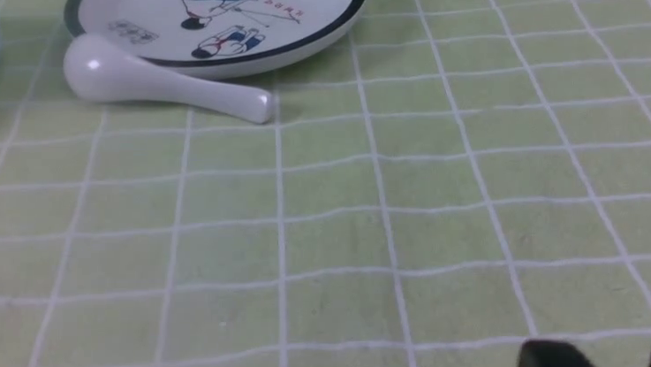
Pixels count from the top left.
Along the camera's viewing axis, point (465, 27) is 50.8 centimetres out.
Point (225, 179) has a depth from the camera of 39.5 centimetres.
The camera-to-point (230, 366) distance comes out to 30.1 centimetres.
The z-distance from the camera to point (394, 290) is 32.9 centimetres.
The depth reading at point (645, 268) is 33.2 centimetres.
